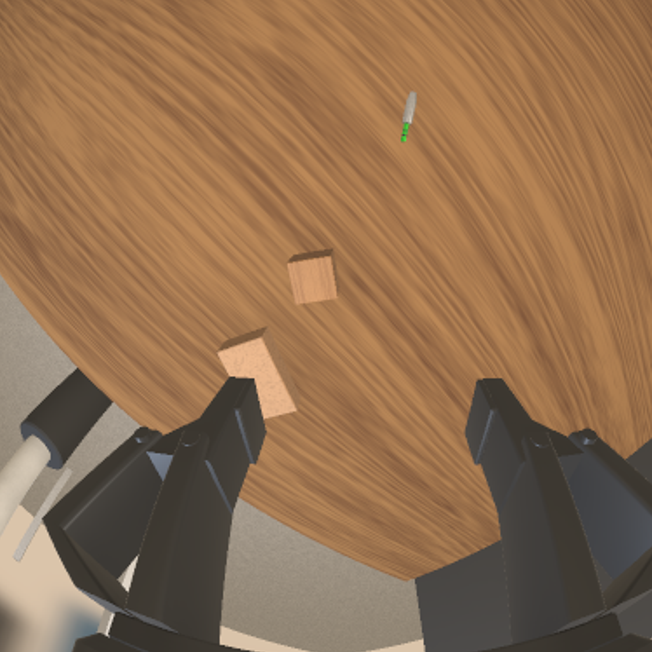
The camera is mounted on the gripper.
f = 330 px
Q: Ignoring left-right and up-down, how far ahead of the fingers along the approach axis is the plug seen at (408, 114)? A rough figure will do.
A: Looks like 15 cm.
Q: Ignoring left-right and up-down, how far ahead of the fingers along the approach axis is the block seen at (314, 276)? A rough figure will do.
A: Looks like 12 cm.
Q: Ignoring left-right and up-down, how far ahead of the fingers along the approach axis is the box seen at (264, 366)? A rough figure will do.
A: Looks like 13 cm.
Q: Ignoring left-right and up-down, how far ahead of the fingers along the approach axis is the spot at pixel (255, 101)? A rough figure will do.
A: Looks like 16 cm.
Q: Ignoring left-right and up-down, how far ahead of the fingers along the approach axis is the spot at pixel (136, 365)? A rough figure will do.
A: Looks like 14 cm.
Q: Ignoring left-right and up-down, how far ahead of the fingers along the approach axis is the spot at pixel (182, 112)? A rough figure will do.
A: Looks like 15 cm.
